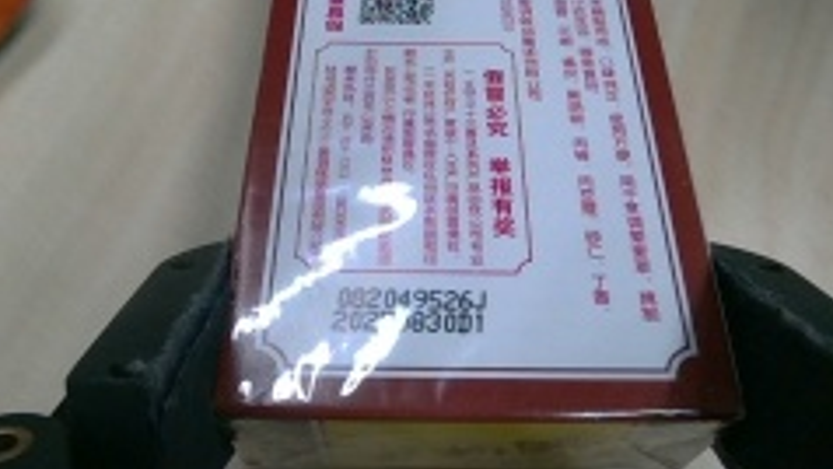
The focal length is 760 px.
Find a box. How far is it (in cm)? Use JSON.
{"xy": [477, 327], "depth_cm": 7.8}
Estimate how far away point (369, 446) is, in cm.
8.1
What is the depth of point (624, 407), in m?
0.074
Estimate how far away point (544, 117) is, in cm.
9.2
